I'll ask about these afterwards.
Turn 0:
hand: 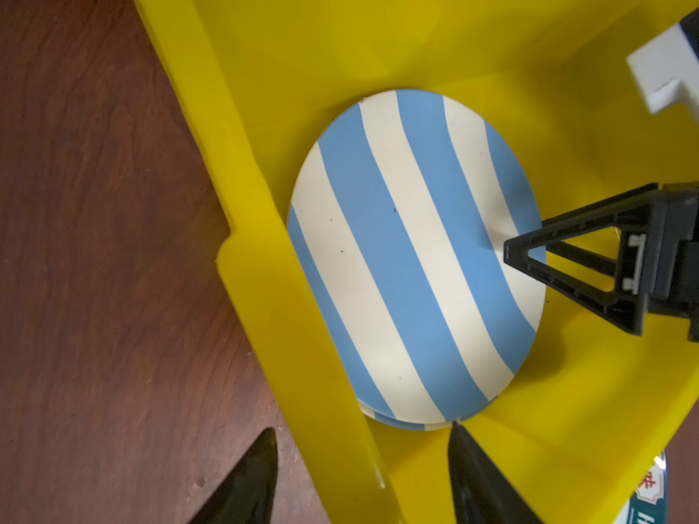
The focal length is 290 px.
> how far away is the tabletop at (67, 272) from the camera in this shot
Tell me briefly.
Looks like 144 mm.
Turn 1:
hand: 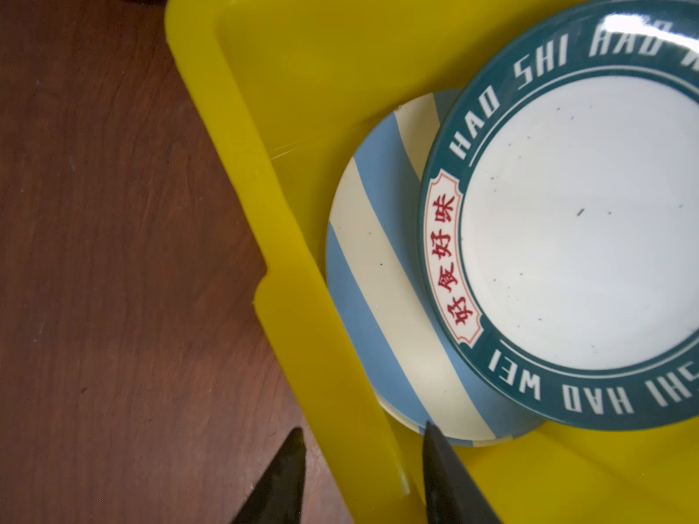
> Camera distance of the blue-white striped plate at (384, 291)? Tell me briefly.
The depth is 164 mm.
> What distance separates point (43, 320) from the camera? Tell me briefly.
Maybe 154 mm.
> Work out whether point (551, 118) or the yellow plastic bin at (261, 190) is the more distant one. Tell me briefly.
Point (551, 118) sits farther back.
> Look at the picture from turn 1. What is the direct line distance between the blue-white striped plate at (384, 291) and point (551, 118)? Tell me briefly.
That's roughly 125 mm.
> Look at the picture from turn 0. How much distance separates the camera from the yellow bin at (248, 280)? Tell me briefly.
Roughly 79 mm from the viewpoint.
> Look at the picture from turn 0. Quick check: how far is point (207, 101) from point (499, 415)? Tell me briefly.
It's about 221 mm.
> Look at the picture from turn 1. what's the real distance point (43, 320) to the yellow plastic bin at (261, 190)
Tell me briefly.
Around 153 mm, point to point.
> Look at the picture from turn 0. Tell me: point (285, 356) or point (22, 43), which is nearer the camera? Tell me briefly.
Going with point (285, 356).
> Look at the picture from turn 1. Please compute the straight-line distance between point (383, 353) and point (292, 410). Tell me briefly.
62 mm
